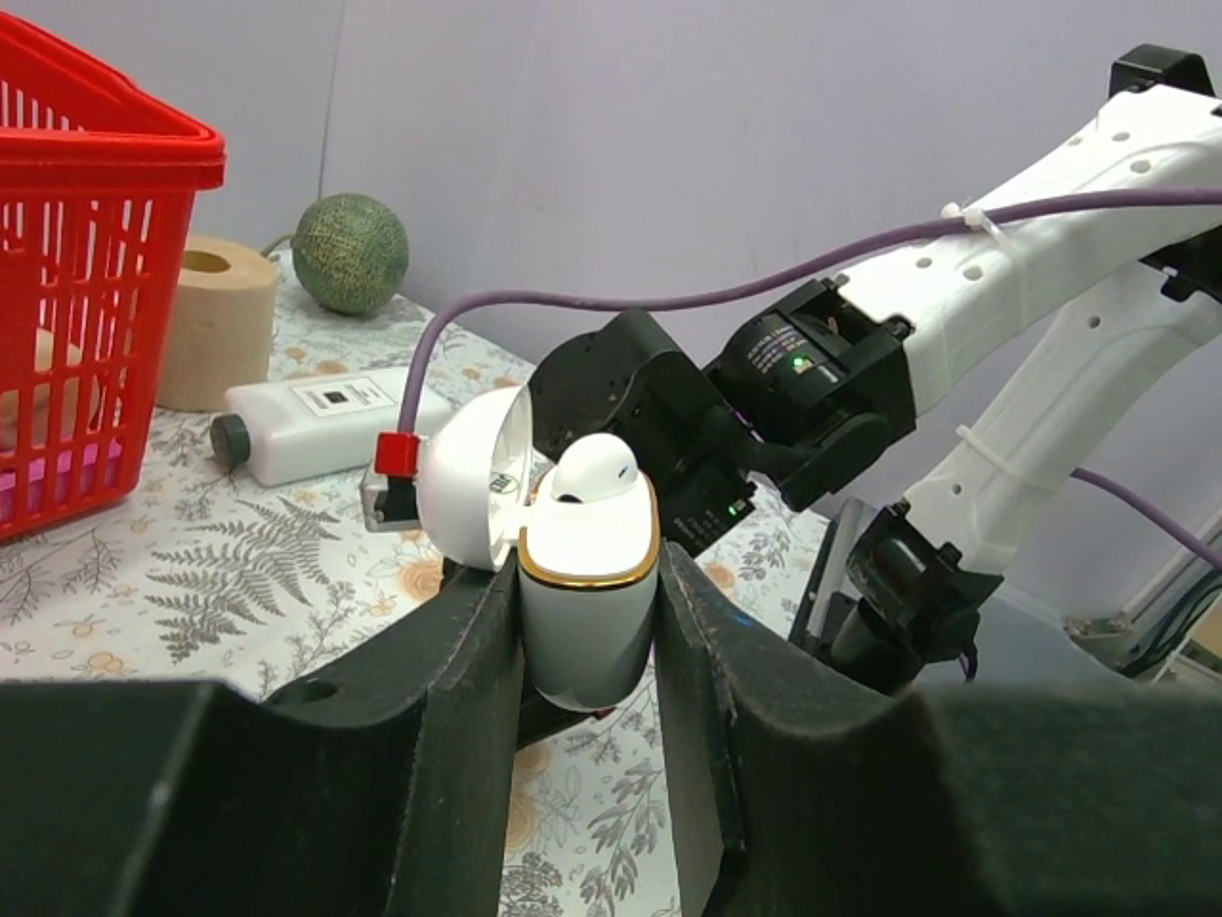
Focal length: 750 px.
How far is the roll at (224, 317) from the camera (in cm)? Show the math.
True span ~ 13.7 cm
Endpoints: (206, 412), (238, 245)
Span in the image = sqrt((238 - 206)**2 + (412 - 245)**2) = 170 px
Distance from the camera = focal length * true span / span in the image = 750 * 13.7 / 170 = 60.4 cm
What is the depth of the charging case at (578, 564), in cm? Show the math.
True span ~ 5.0 cm
Endpoints: (464, 405), (646, 658)
Span in the image = sqrt((646 - 464)**2 + (658 - 405)**2) = 312 px
Distance from the camera = focal length * true span / span in the image = 750 * 5.0 / 312 = 12.0 cm
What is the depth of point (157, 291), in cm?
40.5
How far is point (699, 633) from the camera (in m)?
0.095
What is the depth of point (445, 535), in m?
0.113
